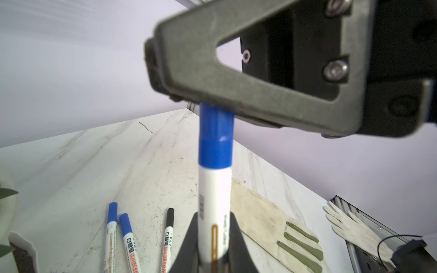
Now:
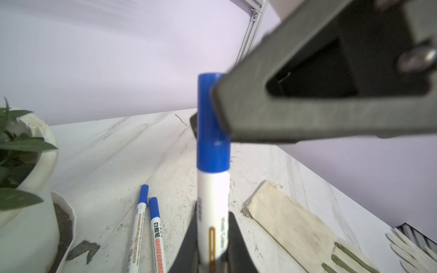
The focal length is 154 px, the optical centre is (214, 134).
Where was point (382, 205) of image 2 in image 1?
[321, 184]
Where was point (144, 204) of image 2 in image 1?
[114, 222]
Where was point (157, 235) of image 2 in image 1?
[131, 250]
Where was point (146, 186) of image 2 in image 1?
[115, 204]
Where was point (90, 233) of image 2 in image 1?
[57, 264]
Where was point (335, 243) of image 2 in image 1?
[287, 222]
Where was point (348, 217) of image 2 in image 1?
[297, 199]
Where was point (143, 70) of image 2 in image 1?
[99, 79]
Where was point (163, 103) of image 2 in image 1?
[124, 111]
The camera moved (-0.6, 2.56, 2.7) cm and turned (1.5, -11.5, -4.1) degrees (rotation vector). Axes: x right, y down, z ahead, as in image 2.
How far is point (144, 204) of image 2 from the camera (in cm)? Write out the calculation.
Match in image 1: (114, 222)
Lens distortion: small, but non-square pixels can throw off triangulation
Depth ≈ 24.9 cm
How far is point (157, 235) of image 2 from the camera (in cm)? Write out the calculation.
Match in image 1: (131, 250)
Lens distortion: small, but non-square pixels can throw off triangulation
Depth ≈ 22.0 cm
